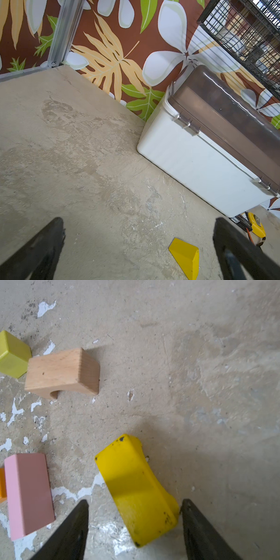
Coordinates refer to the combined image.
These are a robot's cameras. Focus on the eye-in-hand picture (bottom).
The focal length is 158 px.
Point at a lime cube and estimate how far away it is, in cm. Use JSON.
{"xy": [8, 353], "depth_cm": 16.4}
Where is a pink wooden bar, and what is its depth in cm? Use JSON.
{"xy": [27, 493], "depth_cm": 13.2}
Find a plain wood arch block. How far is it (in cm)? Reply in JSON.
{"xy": [60, 372], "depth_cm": 13.0}
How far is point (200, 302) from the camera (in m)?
0.13
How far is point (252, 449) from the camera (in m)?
0.10
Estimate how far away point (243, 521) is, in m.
0.10
